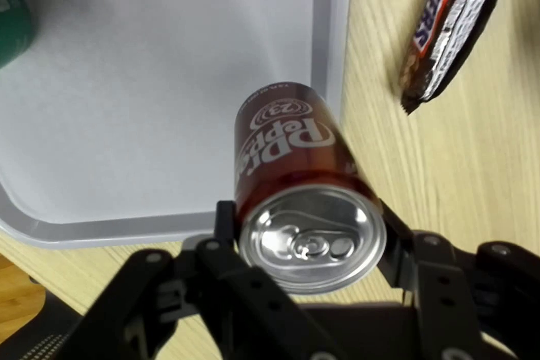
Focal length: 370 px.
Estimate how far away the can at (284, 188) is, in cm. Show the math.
Real size ≈ 5.1 cm
Edge pixels: (235, 192), (368, 183)
Size in pixels = √((368 − 235)² + (192 − 183)²) = 133 px
Distance = focal length × real size ÷ size in pixels = 370 × 5.1 ÷ 133 = 14.2 cm
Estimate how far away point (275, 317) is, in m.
0.081
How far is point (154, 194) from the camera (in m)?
0.336
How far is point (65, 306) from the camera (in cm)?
81.5
